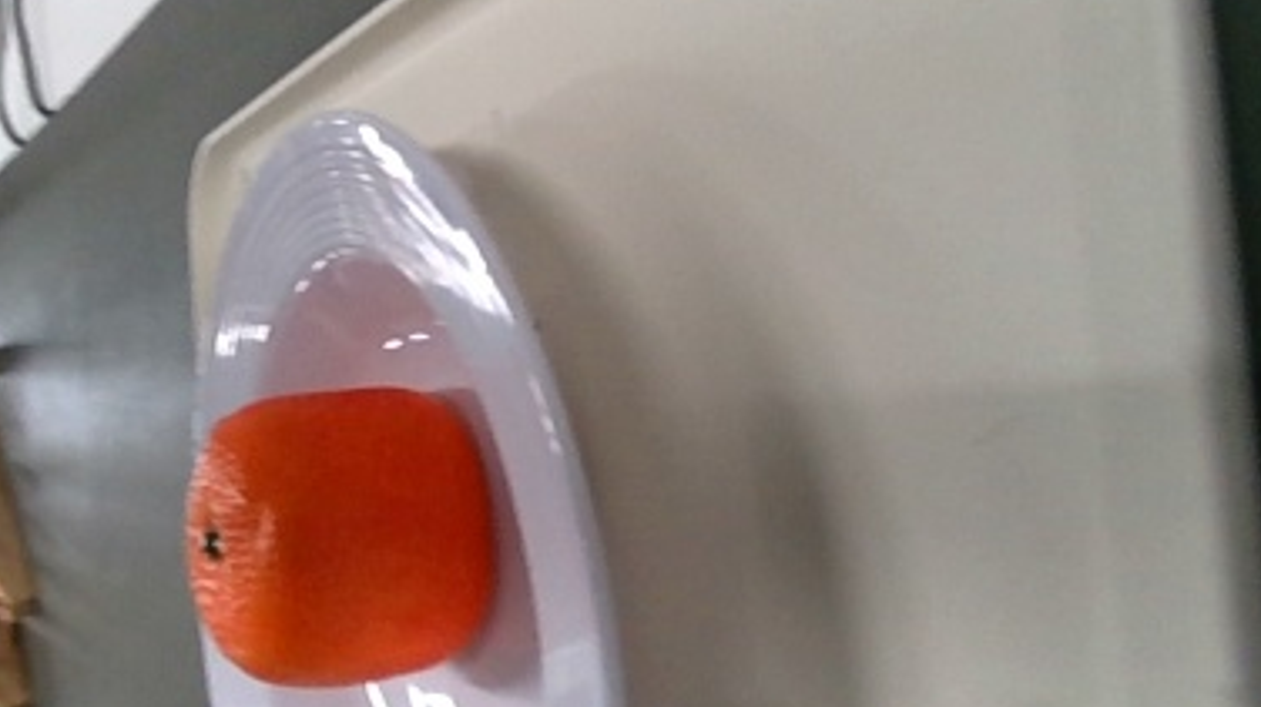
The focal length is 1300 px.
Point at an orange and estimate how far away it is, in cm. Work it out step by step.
Pixel: (340, 510)
Endpoints: (187, 548), (492, 527)
Span in the image = √((492 - 187)² + (548 - 527)²) = 306 px
Real span ≈ 6.8 cm
Distance = focal length × real span / span in the image = 1300 × 6.8 / 306 = 28.9 cm
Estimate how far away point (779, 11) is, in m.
0.209
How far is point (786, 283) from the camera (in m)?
0.211
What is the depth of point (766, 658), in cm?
22.0
